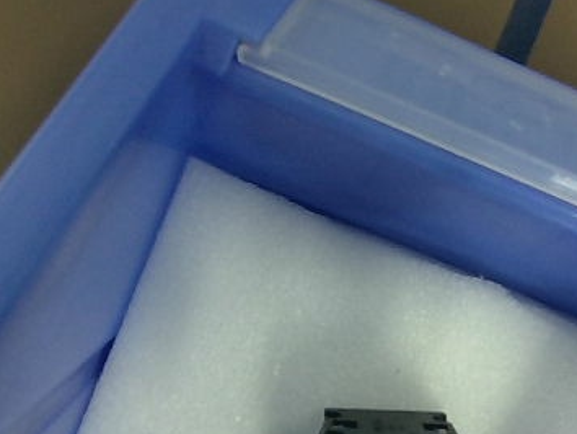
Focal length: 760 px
<question>hey which is further back, pixel (18, 185) or the white foam at (224, 358)
Tell me briefly.</question>
<answer>The white foam at (224, 358), by depth.</answer>
<question>how much deeper in the frame is pixel (418, 136) than pixel (2, 351)
Report lengths in mm. Tell me briefly.</question>
<answer>Around 44 millimetres deeper.</answer>
<question>Looking at this photo, what's the depth of pixel (113, 8), in mm? Tell me briefly.</question>
<answer>Somewhere near 222 millimetres.</answer>
<question>What's the front-to-back distance from pixel (326, 105) to pixel (39, 84), relative to the camera, in mm? Tell me briefly.</question>
<answer>Close to 66 millimetres.</answer>
<question>Camera-to-pixel (520, 111) range, in mm? Tell me briefly.</question>
<answer>It's about 166 millimetres away.</answer>
